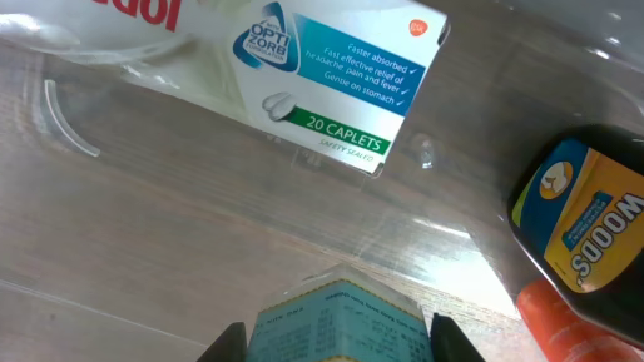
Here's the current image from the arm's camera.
Query: Of the point at 415,326 and the point at 574,56, which has the smaller depth?
A: the point at 415,326 B: the point at 574,56
Result: A
